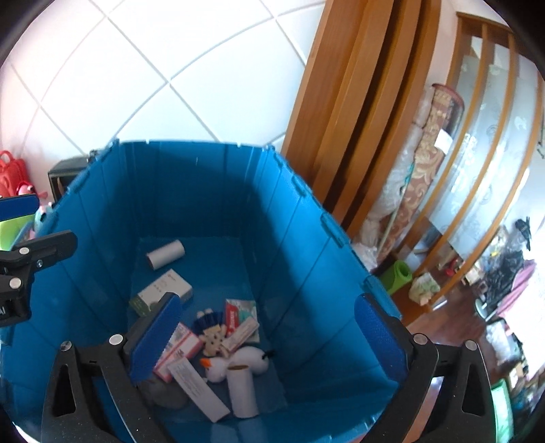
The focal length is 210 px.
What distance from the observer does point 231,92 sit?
58.6 cm

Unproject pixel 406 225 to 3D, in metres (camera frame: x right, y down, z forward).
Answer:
(0.752, -0.040, 0.975)

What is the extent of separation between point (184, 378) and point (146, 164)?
1.542ft

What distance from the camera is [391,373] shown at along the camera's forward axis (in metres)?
0.062

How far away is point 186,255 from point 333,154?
1.918ft

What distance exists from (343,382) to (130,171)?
602 mm

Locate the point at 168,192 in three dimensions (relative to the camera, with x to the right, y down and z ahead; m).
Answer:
(-0.261, -0.105, 0.497)

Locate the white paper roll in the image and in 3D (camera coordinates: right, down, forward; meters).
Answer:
[243,392], at (-0.043, 0.267, 0.275)

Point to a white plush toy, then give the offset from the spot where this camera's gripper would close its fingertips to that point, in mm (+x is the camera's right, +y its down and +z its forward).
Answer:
[238, 363], offset (-55, 201, 197)

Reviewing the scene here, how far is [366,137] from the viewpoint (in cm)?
65.4

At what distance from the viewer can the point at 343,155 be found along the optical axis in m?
0.724

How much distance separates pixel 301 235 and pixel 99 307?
368 mm

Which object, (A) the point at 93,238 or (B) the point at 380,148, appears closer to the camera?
(A) the point at 93,238

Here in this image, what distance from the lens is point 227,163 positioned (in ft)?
1.655

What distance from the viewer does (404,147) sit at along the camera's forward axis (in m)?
0.741

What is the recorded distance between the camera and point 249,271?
542 mm

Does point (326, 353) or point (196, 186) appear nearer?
point (326, 353)

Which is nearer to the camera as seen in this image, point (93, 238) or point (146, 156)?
point (93, 238)

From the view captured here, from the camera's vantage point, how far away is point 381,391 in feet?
0.506

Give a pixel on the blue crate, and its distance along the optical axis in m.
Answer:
(307, 218), 0.328 m
